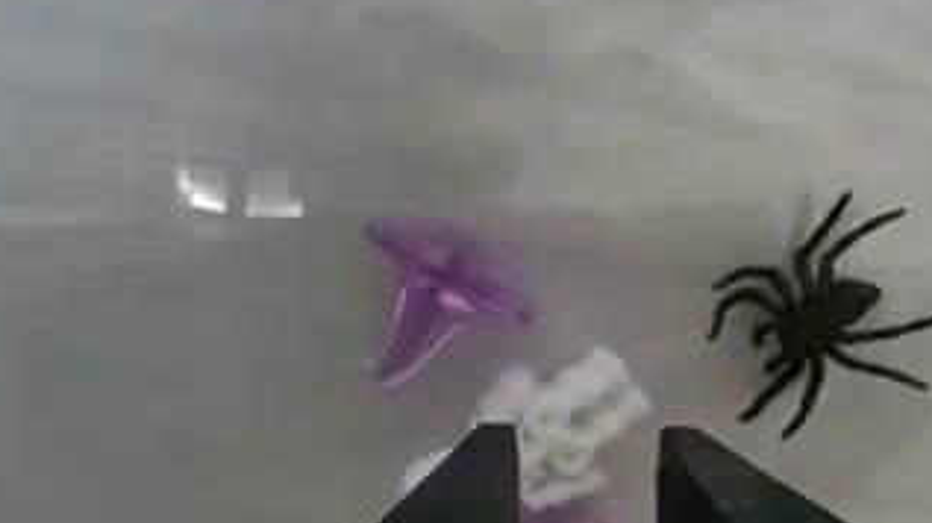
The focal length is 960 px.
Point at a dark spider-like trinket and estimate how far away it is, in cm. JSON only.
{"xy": [812, 309], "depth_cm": 13.5}
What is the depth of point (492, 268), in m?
0.128
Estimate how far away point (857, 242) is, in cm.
13.5
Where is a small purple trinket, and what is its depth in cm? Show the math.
Location: (460, 289)
Opposite edges: (393, 302), (526, 293)
Apparent size = sqrt((526 - 393)**2 + (302 - 293)**2) = 133 px
Physical size ~ 1.8 cm
Depth = focal length * physical size / apparent size = 960 * 1.8 / 133 = 13.0 cm
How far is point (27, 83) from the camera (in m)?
0.115
